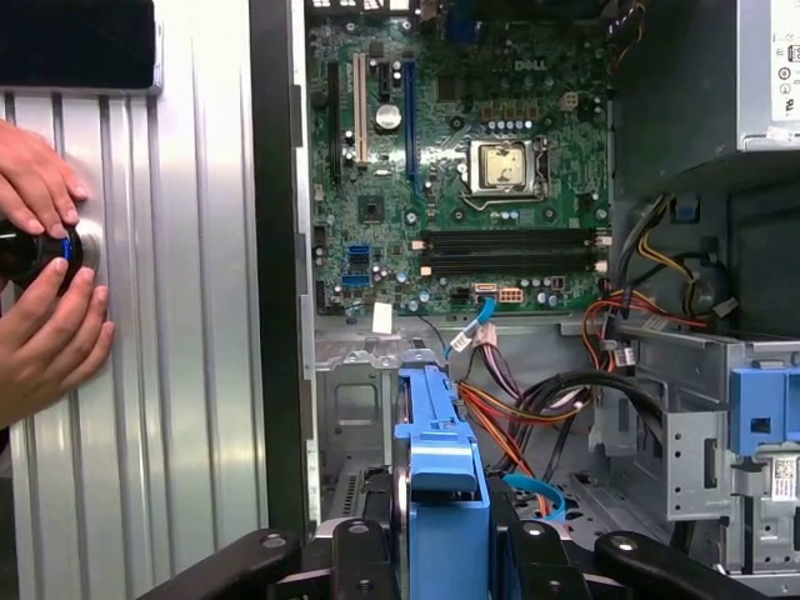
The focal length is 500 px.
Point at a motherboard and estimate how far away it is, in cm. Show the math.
Location: (459, 155)
Edges: (457, 44), (461, 311)
Apparent span = √((461 − 457)² + (311 − 44)²) = 267 px
Physical span ≈ 21.9 cm
Distance = focal length × physical span ÷ apparent span = 500 × 21.9 ÷ 267 = 41.0 cm
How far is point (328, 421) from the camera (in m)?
0.43
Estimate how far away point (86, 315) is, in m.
0.40
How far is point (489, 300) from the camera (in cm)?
37.6
